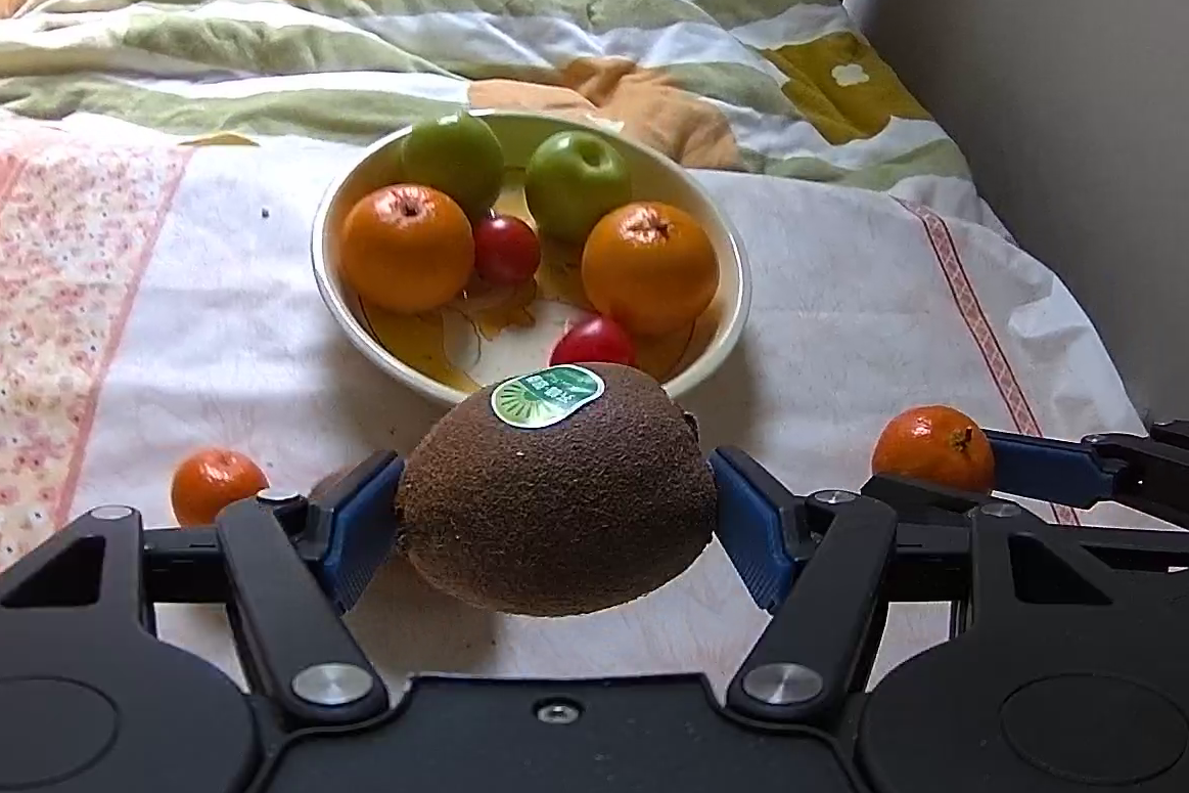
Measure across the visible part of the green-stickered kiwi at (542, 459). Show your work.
Physical span ≈ 4.4 cm
Edges: (520, 375), (583, 614)
Span in pixels = sqrt((583 - 520)^2 + (614 - 375)^2) = 247 px
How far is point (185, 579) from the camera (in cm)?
8.9
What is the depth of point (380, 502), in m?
0.124
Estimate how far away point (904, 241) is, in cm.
44.4
